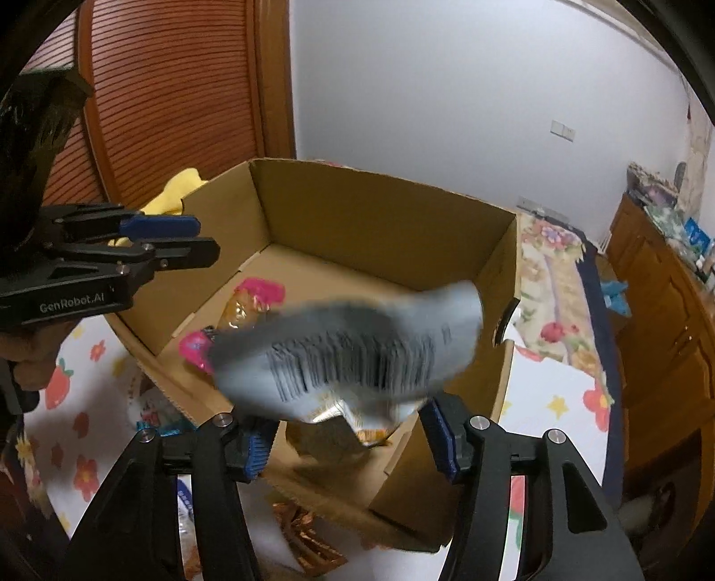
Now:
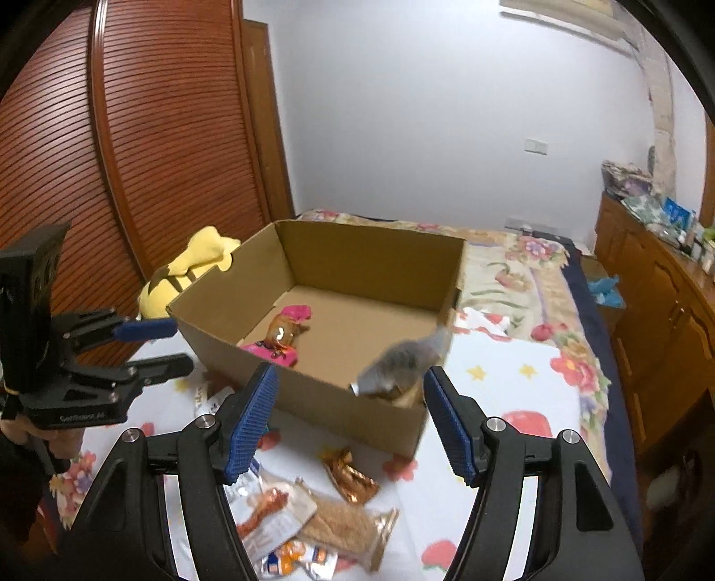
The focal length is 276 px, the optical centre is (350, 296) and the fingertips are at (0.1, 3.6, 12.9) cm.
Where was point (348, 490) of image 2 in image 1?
[304, 558]
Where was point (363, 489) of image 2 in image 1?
[323, 560]
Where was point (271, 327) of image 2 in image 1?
[227, 310]
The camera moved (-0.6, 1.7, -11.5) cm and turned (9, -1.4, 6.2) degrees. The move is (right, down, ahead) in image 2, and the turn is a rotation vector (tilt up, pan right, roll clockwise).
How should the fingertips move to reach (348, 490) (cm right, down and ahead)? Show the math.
Same point in image 1: (304, 558)
Lens distortion: too large to triangulate
Depth: about 20.9 cm
Right of the camera: about -0.1 cm
Down from the camera: about 18.0 cm
Offset = (right, down, depth) - fingertips = (-0.1, 18.0, 20.9) - (0.1, 3.6, 12.9) = (-0.2, 14.4, 8.0) cm
Between the fingers? no
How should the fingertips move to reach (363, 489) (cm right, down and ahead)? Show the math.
Same point in image 1: (323, 560)
Lens distortion: too large to triangulate
Depth: about 20.7 cm
Right of the camera: about 1.3 cm
Down from the camera: about 17.6 cm
Offset = (right, down, depth) - fingertips = (1.3, 17.6, 20.7) - (0.1, 3.6, 12.9) = (1.2, 14.0, 7.8) cm
Between the fingers? no
